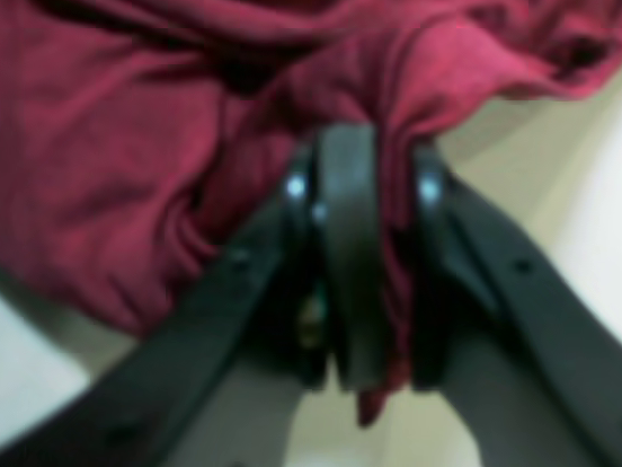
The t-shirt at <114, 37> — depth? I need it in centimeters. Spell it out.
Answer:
nineteen centimetres
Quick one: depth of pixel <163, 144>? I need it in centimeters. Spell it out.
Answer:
nineteen centimetres
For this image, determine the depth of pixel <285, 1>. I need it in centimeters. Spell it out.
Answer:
eighteen centimetres
